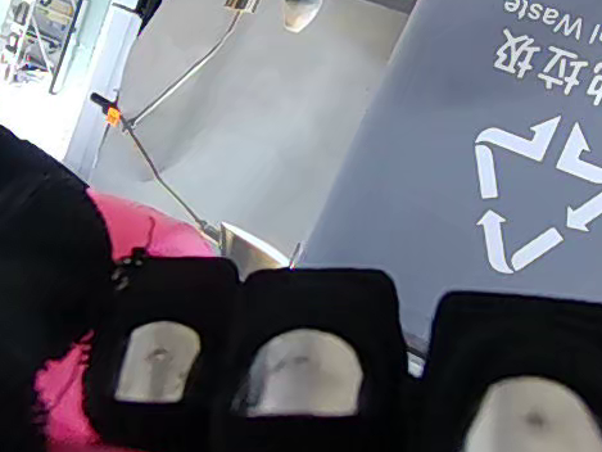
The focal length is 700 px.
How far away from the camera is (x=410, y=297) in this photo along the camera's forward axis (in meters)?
0.380

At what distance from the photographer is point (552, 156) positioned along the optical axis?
1.165 feet

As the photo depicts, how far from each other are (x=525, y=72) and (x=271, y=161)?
578 millimetres

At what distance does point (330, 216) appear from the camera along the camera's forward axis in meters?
0.400

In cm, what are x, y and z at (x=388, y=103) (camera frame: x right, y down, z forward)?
(4.9, -6.8, 39.0)

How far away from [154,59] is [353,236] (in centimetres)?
81.1

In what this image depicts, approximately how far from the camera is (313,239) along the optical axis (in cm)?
40.4

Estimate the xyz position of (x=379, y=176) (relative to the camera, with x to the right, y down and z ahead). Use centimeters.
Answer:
(4.4, -2.8, 38.9)

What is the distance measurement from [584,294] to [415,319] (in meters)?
0.088

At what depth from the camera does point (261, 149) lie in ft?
3.070

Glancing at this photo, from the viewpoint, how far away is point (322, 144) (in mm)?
865

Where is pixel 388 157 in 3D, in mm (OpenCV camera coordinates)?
(49, -38, 387)

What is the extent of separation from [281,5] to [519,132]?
2.216 ft

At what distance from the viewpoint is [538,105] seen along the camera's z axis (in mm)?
358

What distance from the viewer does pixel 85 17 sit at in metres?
5.371

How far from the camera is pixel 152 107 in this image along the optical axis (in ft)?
3.592
